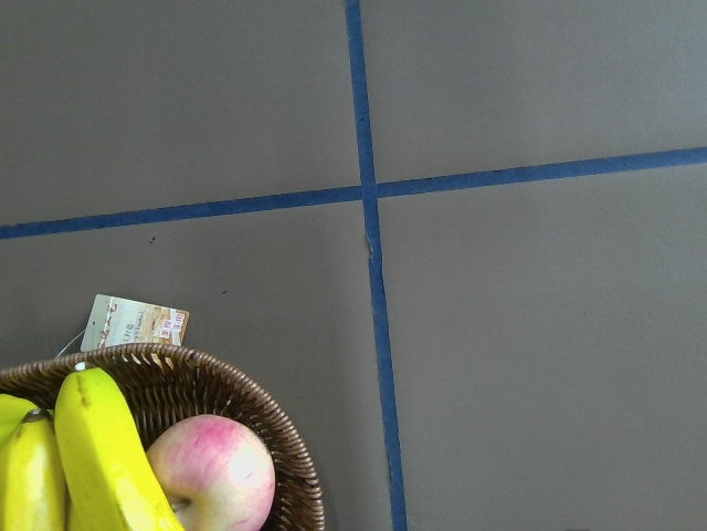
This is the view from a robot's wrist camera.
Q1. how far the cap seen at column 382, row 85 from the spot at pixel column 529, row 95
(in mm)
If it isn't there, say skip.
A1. skip

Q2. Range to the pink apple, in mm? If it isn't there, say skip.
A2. 285

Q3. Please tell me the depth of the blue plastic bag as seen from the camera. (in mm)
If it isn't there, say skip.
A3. skip

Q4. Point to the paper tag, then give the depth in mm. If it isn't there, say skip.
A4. column 135, row 322, 362 mm

